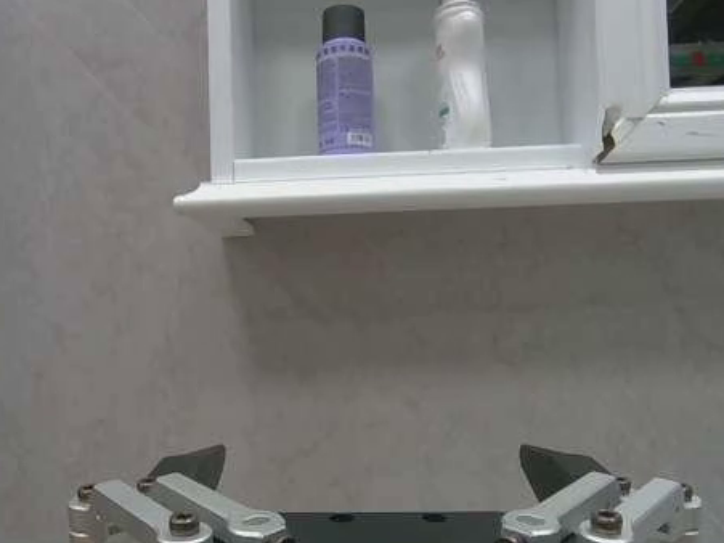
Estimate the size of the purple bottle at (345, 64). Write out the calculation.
Physical size ≈ 11.7 cm
Edge pixels: (345, 5), (345, 153)
Size in pixels = 153 − 5 = 148 px
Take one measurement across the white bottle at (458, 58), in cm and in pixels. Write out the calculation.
Physical size ≈ 3.5 cm
Edge pixels: (437, 60), (484, 57)
Size in pixels = √((484 − 437)² + (60 − 57)²) = 47 px
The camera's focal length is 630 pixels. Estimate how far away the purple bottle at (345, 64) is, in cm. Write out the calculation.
Distance from the camera = focal length × physical size / size in pixels = 630 × 11.7 / 148 = 49.8 cm
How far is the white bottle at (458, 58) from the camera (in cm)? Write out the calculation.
Distance from the camera = focal length × physical size / size in pixels = 630 × 3.5 / 47 = 46.9 cm
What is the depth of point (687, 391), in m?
0.54
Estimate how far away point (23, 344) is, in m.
0.58
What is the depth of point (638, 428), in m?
0.54
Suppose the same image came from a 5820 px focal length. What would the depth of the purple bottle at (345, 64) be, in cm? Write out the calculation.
Distance from the camera = focal length × physical size / size in pixels = 5820 × 11.7 / 148 = 460.1 cm
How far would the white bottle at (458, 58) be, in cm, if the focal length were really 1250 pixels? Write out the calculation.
Distance from the camera = focal length × physical size / size in pixels = 1250 × 3.5 / 47 = 93.1 cm
